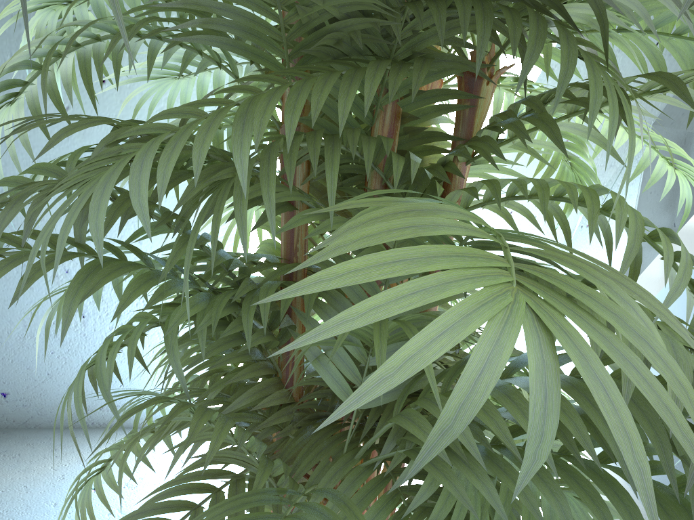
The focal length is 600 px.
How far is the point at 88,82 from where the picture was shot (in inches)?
25.8

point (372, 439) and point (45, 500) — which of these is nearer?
point (372, 439)

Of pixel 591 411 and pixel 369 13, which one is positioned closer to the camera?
pixel 591 411

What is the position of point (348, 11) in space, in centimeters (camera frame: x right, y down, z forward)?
(0, -20, 49)

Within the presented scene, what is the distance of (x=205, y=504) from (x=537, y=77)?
1632 millimetres

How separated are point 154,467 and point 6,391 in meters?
0.59

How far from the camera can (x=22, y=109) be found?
631 millimetres

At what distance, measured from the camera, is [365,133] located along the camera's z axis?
64cm

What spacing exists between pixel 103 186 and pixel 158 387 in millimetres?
2030

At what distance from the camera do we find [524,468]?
202 mm

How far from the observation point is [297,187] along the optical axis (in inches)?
24.3

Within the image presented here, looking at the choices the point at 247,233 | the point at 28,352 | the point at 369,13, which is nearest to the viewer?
the point at 369,13

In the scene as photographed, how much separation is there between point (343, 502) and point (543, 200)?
0.28m

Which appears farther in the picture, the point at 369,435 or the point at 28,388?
the point at 28,388

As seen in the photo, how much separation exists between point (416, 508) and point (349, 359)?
0.44 feet

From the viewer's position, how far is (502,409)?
1.61ft

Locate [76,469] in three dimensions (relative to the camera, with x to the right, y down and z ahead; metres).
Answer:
(-0.92, 0.71, 2.05)

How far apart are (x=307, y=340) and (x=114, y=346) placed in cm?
36

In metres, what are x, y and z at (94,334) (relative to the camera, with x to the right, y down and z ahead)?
(-0.84, 0.25, 2.00)

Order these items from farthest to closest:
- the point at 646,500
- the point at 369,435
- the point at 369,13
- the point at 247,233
the point at 247,233 → the point at 369,435 → the point at 369,13 → the point at 646,500

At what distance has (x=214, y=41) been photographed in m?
0.52

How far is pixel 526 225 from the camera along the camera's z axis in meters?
2.00

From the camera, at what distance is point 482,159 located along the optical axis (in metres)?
0.63
